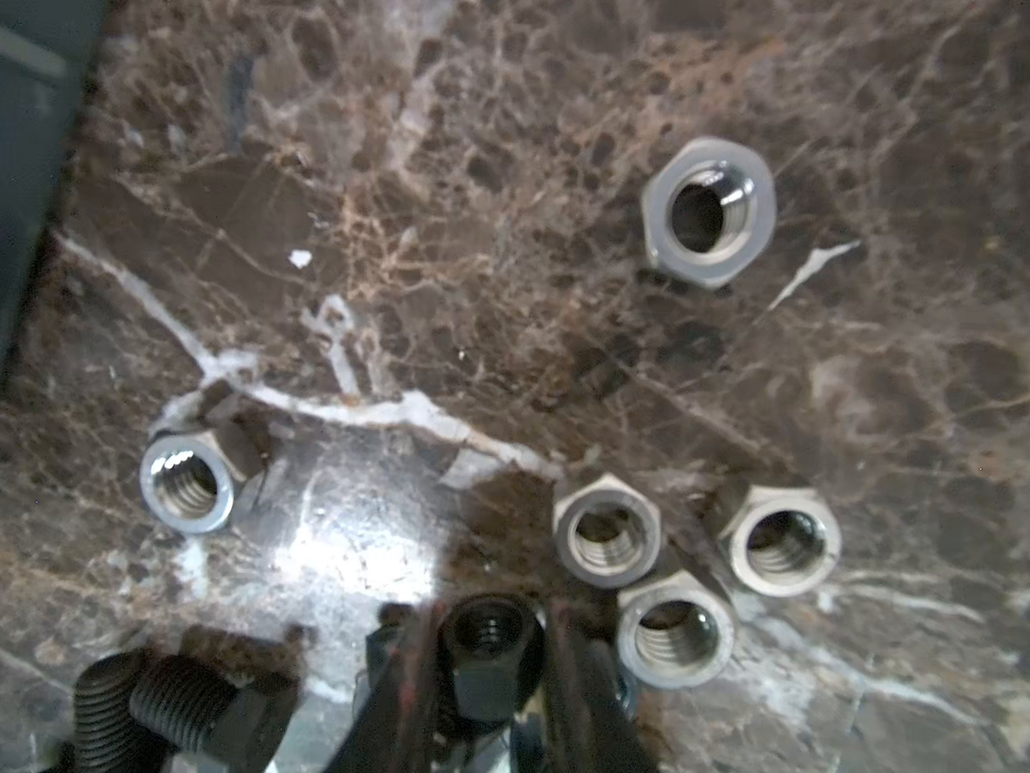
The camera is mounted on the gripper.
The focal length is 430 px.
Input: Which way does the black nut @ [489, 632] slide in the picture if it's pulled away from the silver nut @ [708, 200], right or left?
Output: left
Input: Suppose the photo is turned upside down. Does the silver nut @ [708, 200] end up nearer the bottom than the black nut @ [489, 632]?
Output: yes
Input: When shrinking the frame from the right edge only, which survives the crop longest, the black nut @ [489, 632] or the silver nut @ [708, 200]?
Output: the black nut
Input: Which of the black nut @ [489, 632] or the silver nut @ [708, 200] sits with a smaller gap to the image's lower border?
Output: the black nut
